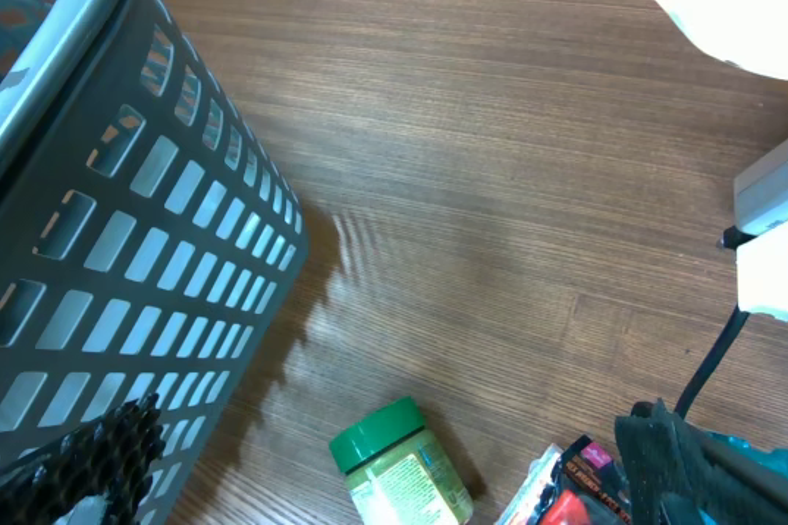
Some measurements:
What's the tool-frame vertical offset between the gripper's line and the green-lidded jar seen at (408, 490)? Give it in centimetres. Down 17.2 cm
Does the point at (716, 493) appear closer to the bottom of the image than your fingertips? Yep
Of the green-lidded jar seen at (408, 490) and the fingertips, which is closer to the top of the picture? The fingertips
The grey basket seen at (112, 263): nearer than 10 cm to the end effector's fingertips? Nope
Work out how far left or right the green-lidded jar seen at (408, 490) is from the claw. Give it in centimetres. Right 1.3 cm
